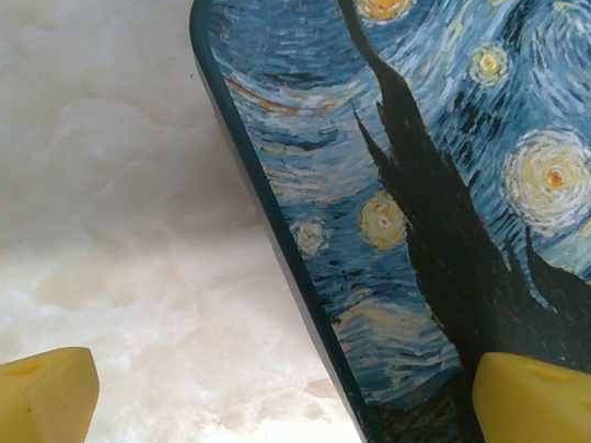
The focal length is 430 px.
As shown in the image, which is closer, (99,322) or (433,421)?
(433,421)

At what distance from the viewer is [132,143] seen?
0.501 feet

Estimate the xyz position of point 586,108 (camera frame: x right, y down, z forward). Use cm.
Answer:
(6.6, -2.5, 9.8)

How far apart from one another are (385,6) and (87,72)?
112mm

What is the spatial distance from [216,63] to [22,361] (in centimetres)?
6.9

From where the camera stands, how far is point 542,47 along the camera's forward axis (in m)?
0.09

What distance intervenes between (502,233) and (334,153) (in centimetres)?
4.3

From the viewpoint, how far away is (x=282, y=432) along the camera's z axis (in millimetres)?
165

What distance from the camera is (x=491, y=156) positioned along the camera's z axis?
0.10 metres

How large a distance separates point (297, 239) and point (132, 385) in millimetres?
106

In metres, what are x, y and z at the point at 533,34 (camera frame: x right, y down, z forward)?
(0.052, -0.041, 0.093)

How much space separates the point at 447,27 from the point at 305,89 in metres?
0.03

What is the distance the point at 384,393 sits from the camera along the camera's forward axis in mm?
94

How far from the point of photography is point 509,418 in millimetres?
83

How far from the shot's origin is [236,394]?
16.2 cm

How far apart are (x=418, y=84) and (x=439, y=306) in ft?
0.16

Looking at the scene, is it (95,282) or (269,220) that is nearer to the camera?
(269,220)

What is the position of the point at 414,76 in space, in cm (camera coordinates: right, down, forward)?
(2.5, -3.1, 9.1)

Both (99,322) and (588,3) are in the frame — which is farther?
(99,322)

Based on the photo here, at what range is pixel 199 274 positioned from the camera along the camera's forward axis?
0.519 ft

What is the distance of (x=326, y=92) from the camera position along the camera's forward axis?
88mm
